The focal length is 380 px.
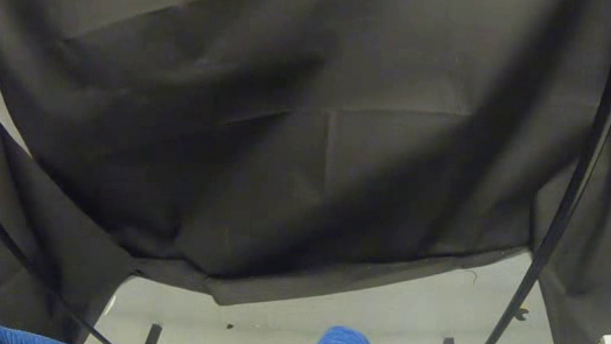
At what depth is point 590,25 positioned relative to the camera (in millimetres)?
645

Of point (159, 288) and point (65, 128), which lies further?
point (159, 288)

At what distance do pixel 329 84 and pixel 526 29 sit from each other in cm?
48.9

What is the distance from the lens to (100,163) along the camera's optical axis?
0.942 meters

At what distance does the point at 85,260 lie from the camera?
1007mm

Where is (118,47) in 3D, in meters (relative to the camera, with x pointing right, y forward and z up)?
(-0.470, 0.797, 0.369)

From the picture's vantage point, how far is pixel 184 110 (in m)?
0.874

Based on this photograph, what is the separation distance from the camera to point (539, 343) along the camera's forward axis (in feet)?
2.575

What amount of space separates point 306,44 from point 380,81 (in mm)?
193

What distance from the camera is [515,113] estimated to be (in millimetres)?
804

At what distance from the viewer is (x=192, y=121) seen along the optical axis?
0.888 m

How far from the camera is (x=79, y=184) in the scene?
0.976 metres

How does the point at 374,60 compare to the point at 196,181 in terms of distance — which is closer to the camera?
the point at 374,60

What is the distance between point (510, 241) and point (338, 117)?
688mm

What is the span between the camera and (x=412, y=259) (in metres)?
1.055

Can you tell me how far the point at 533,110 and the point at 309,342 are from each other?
2.955 ft

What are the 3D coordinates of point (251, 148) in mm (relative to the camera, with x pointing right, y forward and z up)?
(-135, 920, 68)

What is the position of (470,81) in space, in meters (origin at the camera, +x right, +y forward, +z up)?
(0.368, 0.786, 0.255)

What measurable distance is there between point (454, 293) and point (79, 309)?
1.197m

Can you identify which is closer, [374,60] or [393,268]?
[374,60]

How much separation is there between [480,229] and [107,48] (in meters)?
1.164
